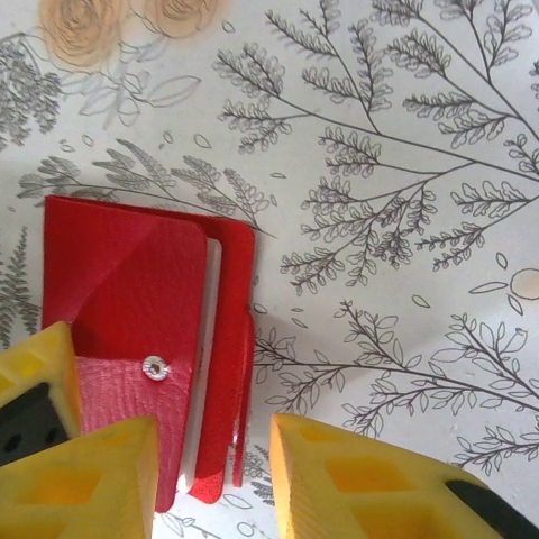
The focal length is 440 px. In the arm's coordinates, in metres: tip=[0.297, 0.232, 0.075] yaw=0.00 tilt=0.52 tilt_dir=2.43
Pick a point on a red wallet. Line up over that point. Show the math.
Red wallet: pixel (131, 274)
Going straight down, the gripper lands at: (284, 355)
Offset right in the picture ≈ -0.049 m
Offset up in the picture ≈ 0.028 m
Picture right, in the arm's axes = (cos(yaw), sin(yaw)) = (cos(0.00), sin(0.00)) = (1.000, 0.000)
Picture up, in the arm's axes = (-sin(yaw), cos(yaw)) = (0.000, 1.000)
Move = offset right × picture right + offset up × picture up = -0.049 × (1.000, 0.000) + 0.028 × (0.000, 1.000) = (-0.049, 0.028) m
Target = tip + move = (0.297, 0.232) + (-0.049, 0.028) = (0.248, 0.260) m
Length of the move = √((-0.049)² + 0.028²) = 0.056 m
Lined up before moving (within 0.02 m)? 0.056 ≥ 0.02, so no
